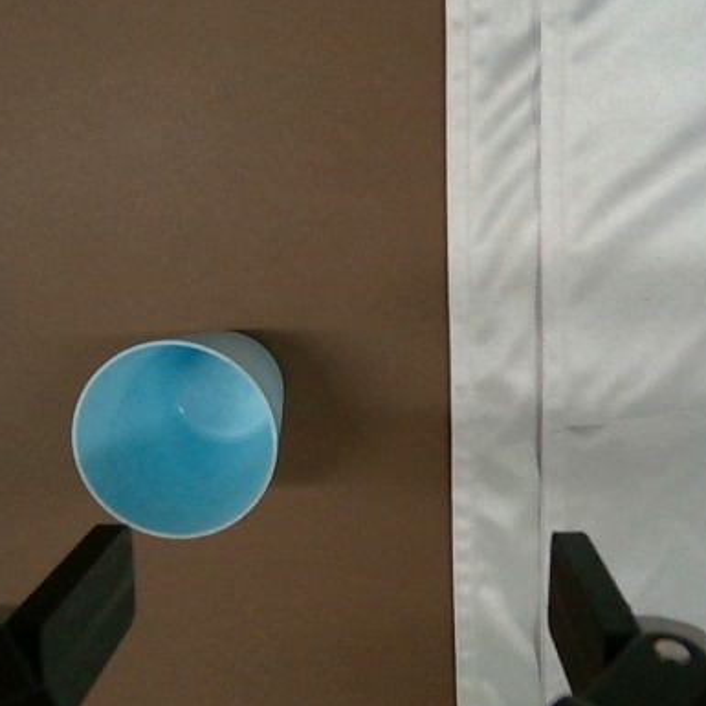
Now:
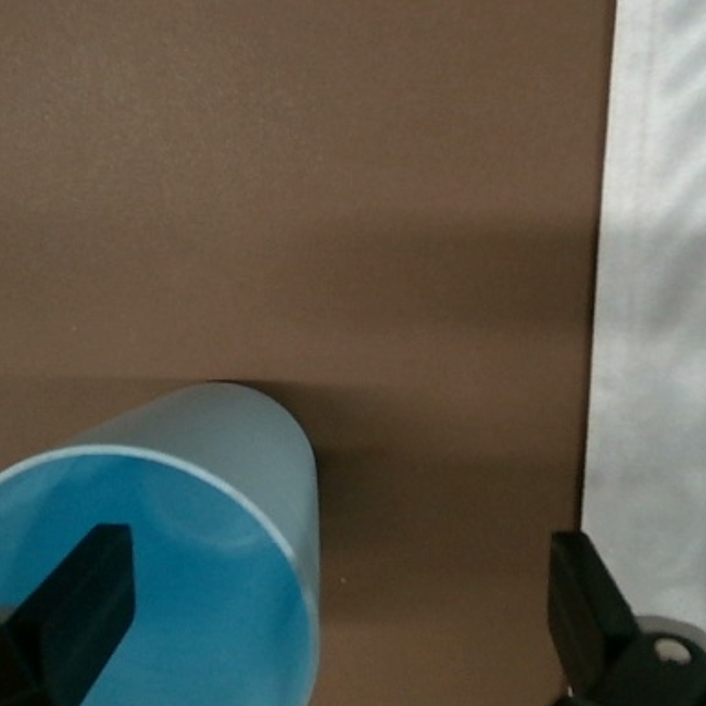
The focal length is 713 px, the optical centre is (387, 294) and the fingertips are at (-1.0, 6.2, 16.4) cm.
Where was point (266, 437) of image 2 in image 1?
[250, 353]
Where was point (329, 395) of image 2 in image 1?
[290, 337]
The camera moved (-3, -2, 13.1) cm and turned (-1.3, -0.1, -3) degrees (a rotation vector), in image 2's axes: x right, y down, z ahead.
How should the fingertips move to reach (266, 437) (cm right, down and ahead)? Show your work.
Same point in image 1: (250, 353)
Lens distortion: small
Corrected for the turn = (250, 353) rotated by (1.3, 0.1, 3) degrees = (249, 330)
Disparity in y = 330 - 437 = -107 px
Pixels from centre = 330 - 294 = 36 px
Depth = (focal length * move down - pixels from centre * move ahead) / disparity = (713 * (-2) - 36 * 13.1) / (-107) = (-1426 - 471.6) / (-107) = -1897.6 / (-107) = 17.7 cm
Right of the camera = (x - centre x) * depth / focal length = (266 - 387) * 17.7 / 713 = -3.0 cm
Down from the camera = (y - centre y) * depth / focal length = (437 - 294) * 17.7 / 713 = 3.5 cm
From the fingertips = (right, down, depth) - fingertips = (-3.0, 3.5, 17.7) - (-1.0, 6.2, 16.4) = (-2.0, -2.7, 1.3) cm
Would closing now pinch that exact spot? no
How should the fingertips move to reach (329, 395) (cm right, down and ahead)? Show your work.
Same point in image 1: (290, 337)
Lens distortion: small
Corrected for the turn = (290, 337) rotated by (1.3, 0.1, 3) degrees = (290, 316)
Disparity in y = 316 - 395 = -79 px
Pixels from centre = 316 - 294 = 22 px
Depth = (focal length * move down - pixels from centre * move ahead) / disparity = (713 * (-2) - 22 * 13.1) / (-79) = (-1426 - 288.2) / (-79) = -1714.2 / (-79) = 21.7 cm
Right of the camera = (x - centre x) * depth / focal length = (329 - 387) * 21.7 / 713 = -1.8 cm
Down from the camera = (y - centre y) * depth / focal length = (395 - 294) * 21.7 / 713 = 3.1 cm
From the fingertips = (right, down, depth) - fingertips = (-1.8, 3.1, 21.7) - (-1.0, 6.2, 16.4) = (-0.8, -3.1, 5.3) cm
Would closing now pinch that exact spot? no
